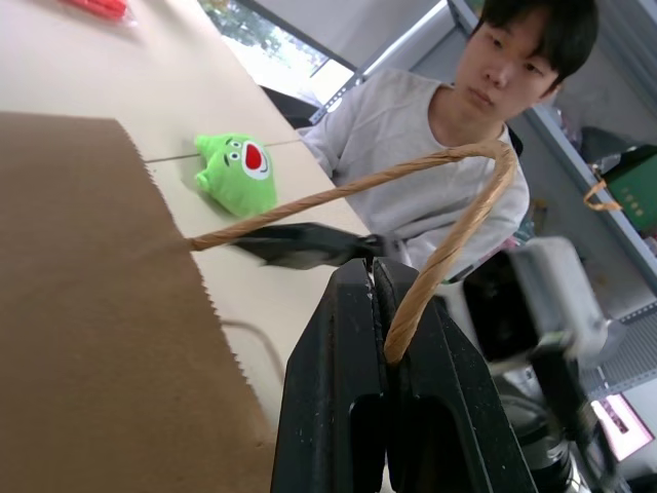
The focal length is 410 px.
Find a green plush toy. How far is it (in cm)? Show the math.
Position in the image: (236, 177)
Edges: (232, 133), (238, 216)
Apparent span = √((238 - 232)² + (216 - 133)²) = 83 px
Physical span ≈ 8.6 cm
Depth = focal length × physical span / apparent span = 410 × 8.6 / 83 = 42.5 cm
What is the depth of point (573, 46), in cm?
57.7
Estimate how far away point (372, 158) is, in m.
0.877
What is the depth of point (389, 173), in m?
0.165
